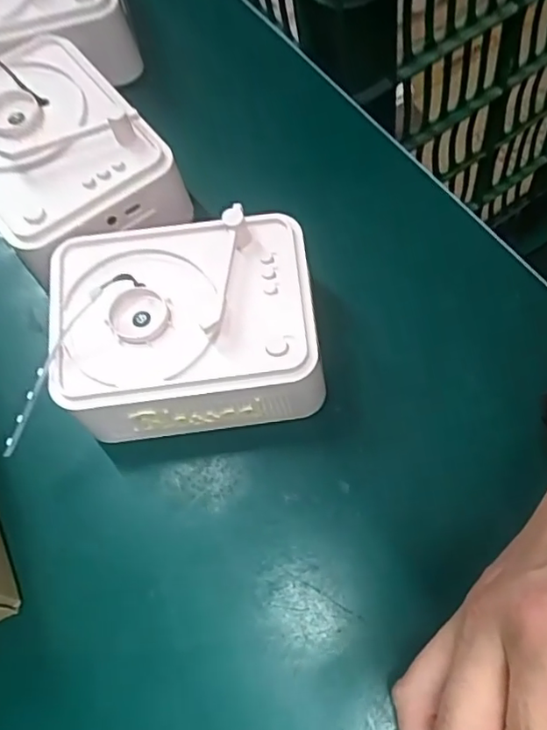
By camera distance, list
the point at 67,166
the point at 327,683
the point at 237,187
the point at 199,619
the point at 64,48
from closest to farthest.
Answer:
the point at 327,683 → the point at 199,619 → the point at 67,166 → the point at 64,48 → the point at 237,187

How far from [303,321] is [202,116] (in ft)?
0.746

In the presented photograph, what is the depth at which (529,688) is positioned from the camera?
14.7cm

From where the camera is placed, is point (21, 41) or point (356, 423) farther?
point (21, 41)

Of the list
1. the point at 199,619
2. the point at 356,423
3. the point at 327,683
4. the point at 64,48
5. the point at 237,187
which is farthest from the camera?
the point at 237,187

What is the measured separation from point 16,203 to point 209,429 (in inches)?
6.23

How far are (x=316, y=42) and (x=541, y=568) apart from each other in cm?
40.8

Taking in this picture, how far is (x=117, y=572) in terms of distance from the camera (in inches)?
11.14

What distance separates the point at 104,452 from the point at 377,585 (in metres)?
0.158

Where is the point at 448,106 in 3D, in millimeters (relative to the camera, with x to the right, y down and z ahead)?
(144, -191, 501)

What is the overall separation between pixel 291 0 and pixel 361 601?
0.376m

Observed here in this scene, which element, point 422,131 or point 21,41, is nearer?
point 21,41

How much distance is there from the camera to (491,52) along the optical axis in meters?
0.481

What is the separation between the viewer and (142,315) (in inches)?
12.10

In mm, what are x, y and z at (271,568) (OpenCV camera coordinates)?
(-1, 102, 271)

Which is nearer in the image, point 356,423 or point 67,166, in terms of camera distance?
point 356,423

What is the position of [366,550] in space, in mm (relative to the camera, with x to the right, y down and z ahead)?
(45, 92, 263)

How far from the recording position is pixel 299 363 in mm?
279

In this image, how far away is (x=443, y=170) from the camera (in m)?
0.557

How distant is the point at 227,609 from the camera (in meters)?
0.264

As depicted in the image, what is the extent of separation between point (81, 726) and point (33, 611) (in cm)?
6.0

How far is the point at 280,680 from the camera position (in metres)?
0.242

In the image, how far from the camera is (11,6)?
0.428 meters
